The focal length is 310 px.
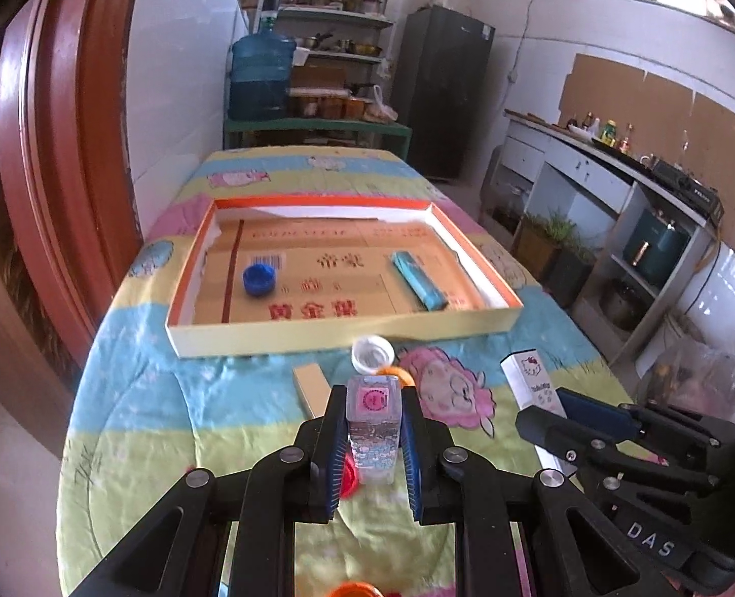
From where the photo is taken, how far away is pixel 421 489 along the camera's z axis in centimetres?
6.5

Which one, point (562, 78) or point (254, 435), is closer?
point (254, 435)

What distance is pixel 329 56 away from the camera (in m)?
1.77

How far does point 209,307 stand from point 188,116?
515 mm

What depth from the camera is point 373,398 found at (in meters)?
0.11

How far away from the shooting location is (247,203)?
1.199ft

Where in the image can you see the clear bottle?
(374,430)

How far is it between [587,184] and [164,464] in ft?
4.96

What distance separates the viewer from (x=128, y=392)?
17.2 cm

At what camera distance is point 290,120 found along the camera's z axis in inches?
43.24

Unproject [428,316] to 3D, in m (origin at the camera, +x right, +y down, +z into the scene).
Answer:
(0.047, 0.014, 0.239)

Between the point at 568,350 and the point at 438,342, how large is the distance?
155mm

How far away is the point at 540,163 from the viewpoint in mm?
1271

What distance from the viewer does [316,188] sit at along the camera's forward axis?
502 mm

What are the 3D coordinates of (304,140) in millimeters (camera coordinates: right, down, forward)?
(-414, -1043, 1846)

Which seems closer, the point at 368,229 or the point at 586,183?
the point at 368,229

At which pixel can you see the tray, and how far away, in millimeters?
(341, 328), 225 millimeters

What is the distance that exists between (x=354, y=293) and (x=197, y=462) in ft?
0.65
